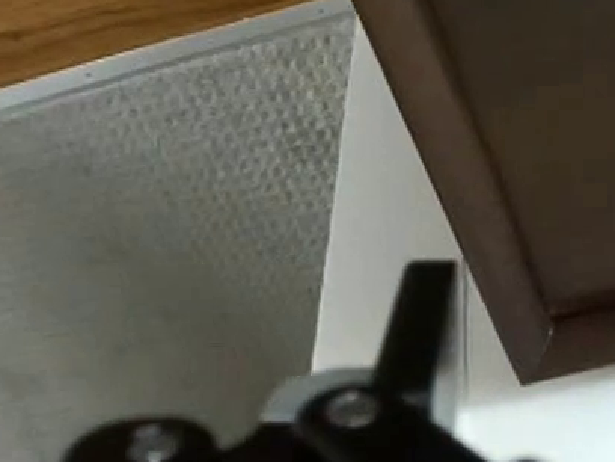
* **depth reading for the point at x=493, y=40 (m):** 0.60
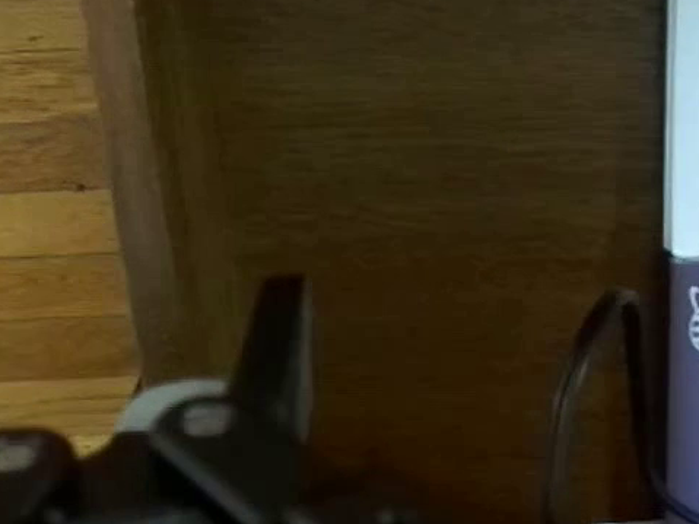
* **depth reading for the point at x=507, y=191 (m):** 0.31
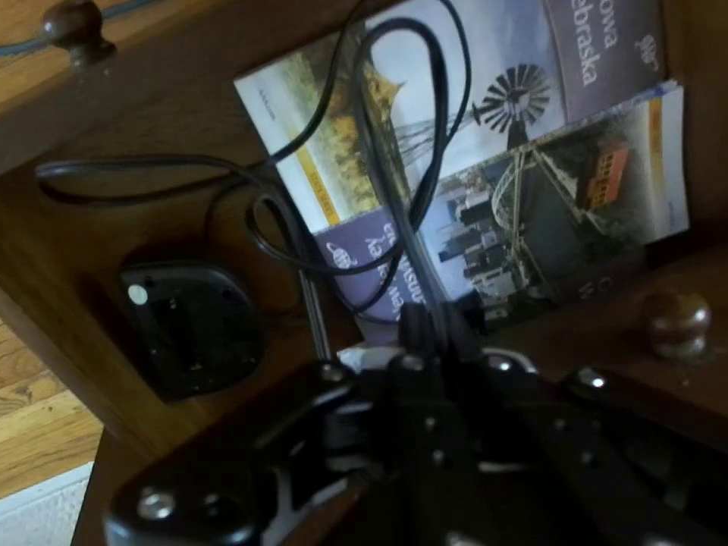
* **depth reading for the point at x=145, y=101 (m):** 0.21
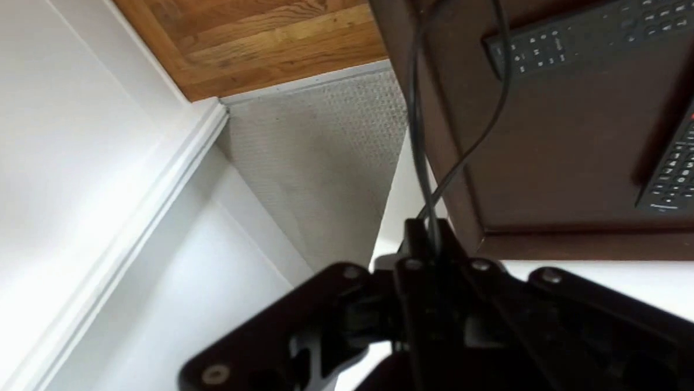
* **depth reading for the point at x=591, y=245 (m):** 0.56
